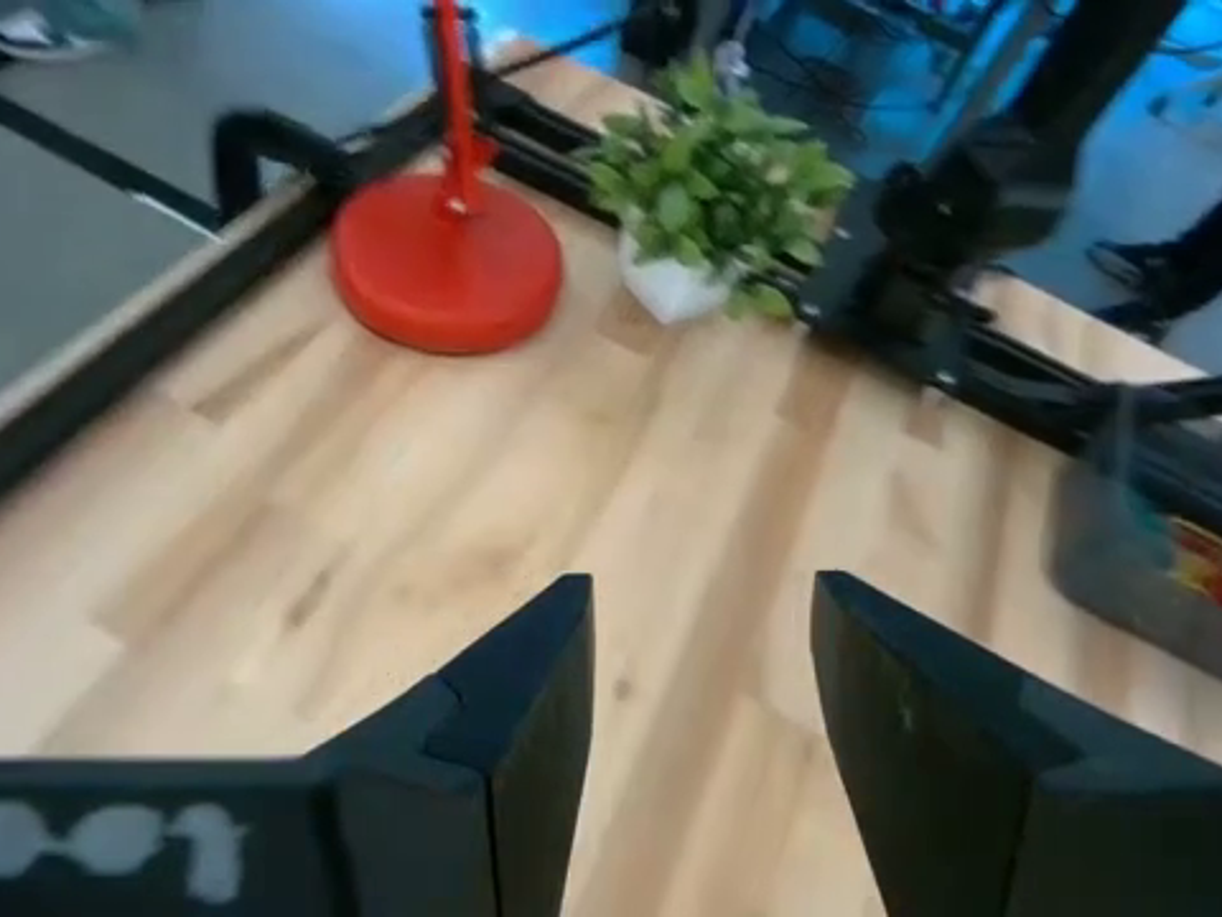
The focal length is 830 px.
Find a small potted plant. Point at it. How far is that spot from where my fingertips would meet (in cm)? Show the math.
Where the fingertips would meet: at (713, 611), depth ≈ 11.0 cm
Small potted plant: at (719, 182), depth ≈ 47.9 cm
Forward = object depth - fingertip depth = 47.9 - 11.0 = 36.9 cm
Right of the fingertips ≈ 3.8 cm
Down from the fingertips ≈ -18.5 cm
Total distance = sqrt(forward^2 + right^2 + down^2) = sqrt(36.9^2 + 3.8^2 + (-18.5)^2) = 41.5 cm
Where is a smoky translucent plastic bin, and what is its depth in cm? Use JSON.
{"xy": [1126, 564], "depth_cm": 48.9}
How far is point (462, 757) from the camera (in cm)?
6.0
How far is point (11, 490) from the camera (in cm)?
38.7
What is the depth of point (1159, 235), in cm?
268.2
